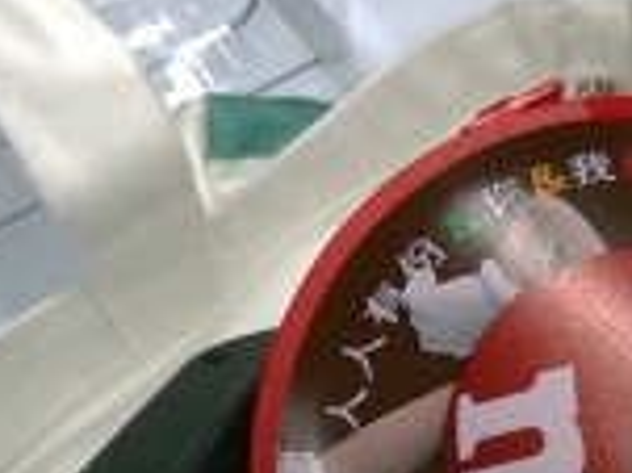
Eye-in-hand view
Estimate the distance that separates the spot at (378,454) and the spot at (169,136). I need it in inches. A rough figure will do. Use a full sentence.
A straight line from the spot at (378,454) to the spot at (169,136) would be 4 in long.

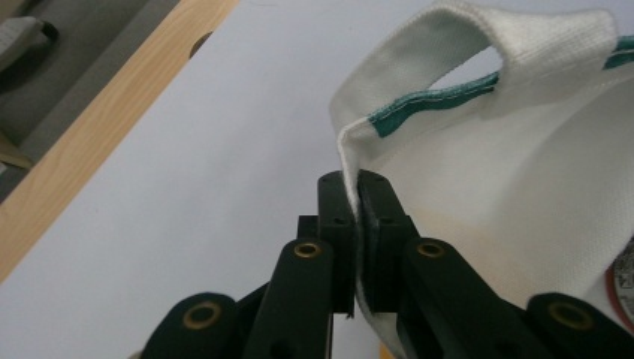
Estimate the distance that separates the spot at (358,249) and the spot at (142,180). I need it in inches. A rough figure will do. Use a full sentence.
A straight line from the spot at (358,249) to the spot at (142,180) would be 9 in long.

